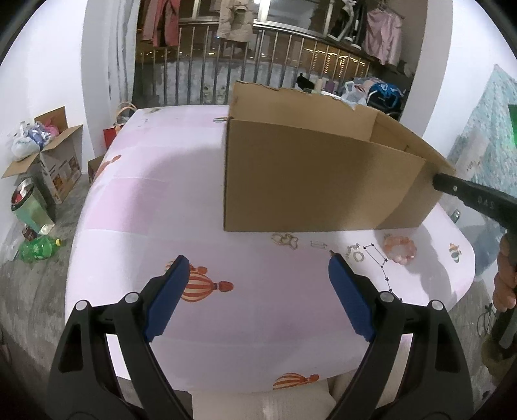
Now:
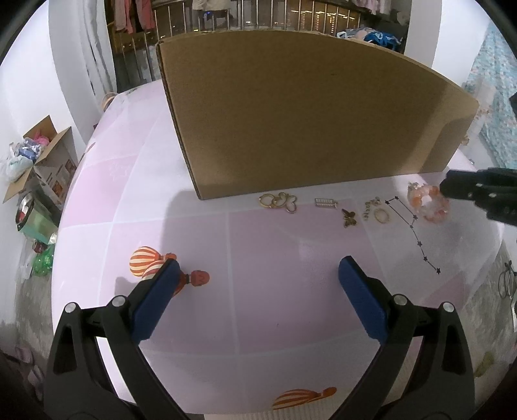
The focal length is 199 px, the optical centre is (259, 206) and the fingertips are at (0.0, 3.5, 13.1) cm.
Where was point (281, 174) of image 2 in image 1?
[290, 221]
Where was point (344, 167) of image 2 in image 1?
[335, 221]
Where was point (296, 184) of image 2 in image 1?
[298, 229]
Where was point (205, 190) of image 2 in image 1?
[232, 225]
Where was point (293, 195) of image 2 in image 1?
[296, 237]
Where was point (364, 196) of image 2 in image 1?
[347, 242]
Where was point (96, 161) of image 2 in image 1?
[126, 176]
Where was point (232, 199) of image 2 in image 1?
[251, 234]
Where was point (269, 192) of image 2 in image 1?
[278, 233]
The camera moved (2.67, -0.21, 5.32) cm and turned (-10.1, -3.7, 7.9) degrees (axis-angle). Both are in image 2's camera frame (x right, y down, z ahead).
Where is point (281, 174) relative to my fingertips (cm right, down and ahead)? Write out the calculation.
Same point in image 1: (290, 221)
Lens distortion: small
With the camera's turn undone = (290, 221) rotated by (10.1, 3.7, -7.9) degrees = (303, 180)
Shift in x = 303 - 281 = 22 px
Pixels from centre = 303 - 259 = 44 px
Depth = (focal length * move right - pixels from centre * move ahead) / shift = (199 * 2.67 - 44 * 5.32) / 22 = (531.33 - 234.08) / 22 = 297.25 / 22 = 13.5 cm
Right of the camera = (x - centre x) * depth / focal length = (281 - 259) * 13.5 / 199 = 1.5 cm
Down from the camera = (y - centre y) * depth / focal length = (174 - 206) * 13.5 / 199 = -2.2 cm
Offset = (right, down, depth) - fingertips = (1.5, -2.2, 13.5) - (0.0, 3.5, 13.1) = (1.5, -5.7, 0.4) cm
If I closed now, would that point be between the fingertips? no
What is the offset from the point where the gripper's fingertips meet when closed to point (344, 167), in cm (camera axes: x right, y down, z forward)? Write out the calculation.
Same point in image 1: (335, 221)
Lens distortion: small
With the camera's turn undone = (335, 221) rotated by (10.1, 3.7, -7.9) degrees = (350, 174)
Shift in y = 174 - 167 = 7 px, too small to triangulate
Depth ≈ 14.7 cm
Right of the camera ≈ 6.8 cm
Down from the camera ≈ -3.1 cm
Offset = (right, down, depth) - fingertips = (6.8, -3.1, 14.7) - (0.0, 3.5, 13.1) = (6.8, -6.6, 1.6) cm
If I closed now, would that point be between the fingertips? no
